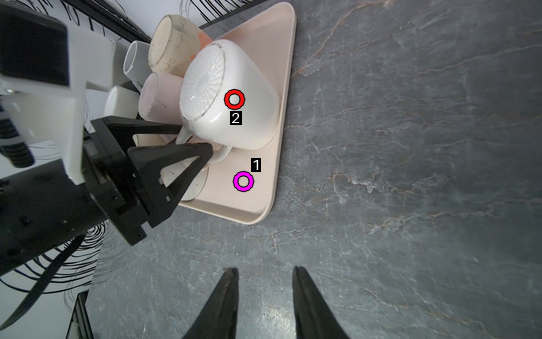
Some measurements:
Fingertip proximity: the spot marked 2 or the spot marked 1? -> spot marked 2
